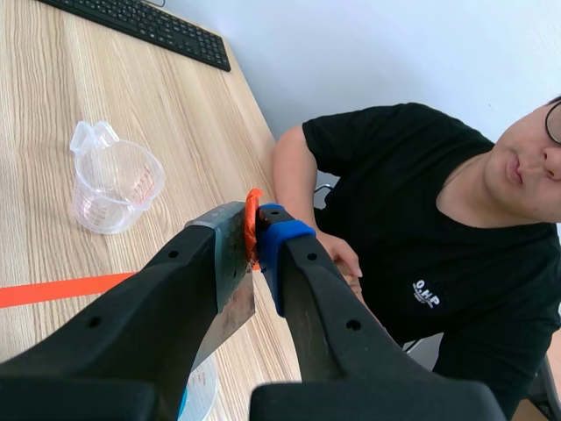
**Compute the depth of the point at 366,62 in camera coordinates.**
About 86.5 centimetres.

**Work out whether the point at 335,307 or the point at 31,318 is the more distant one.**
The point at 31,318 is the more distant one.

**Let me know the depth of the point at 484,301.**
Approximately 54.2 centimetres.

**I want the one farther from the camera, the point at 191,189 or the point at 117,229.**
The point at 191,189 is further.

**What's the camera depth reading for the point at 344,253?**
I'd estimate 53.8 centimetres.

